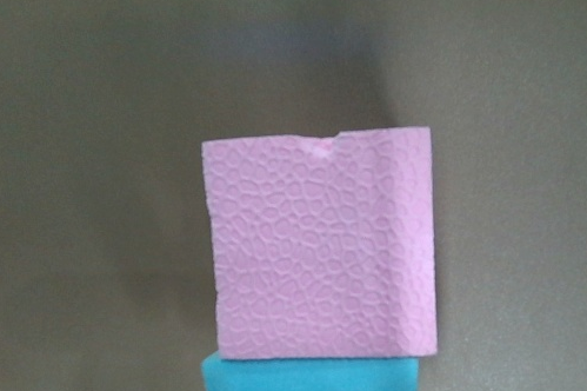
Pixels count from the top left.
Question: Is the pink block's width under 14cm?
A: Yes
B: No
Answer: A

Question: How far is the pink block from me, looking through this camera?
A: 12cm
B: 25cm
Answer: A

